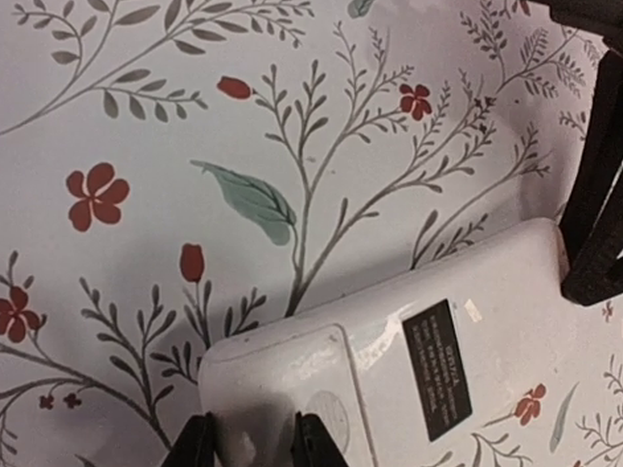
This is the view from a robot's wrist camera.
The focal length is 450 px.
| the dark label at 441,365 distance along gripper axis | 18 mm |
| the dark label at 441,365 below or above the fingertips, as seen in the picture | Above |
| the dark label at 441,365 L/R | Right |
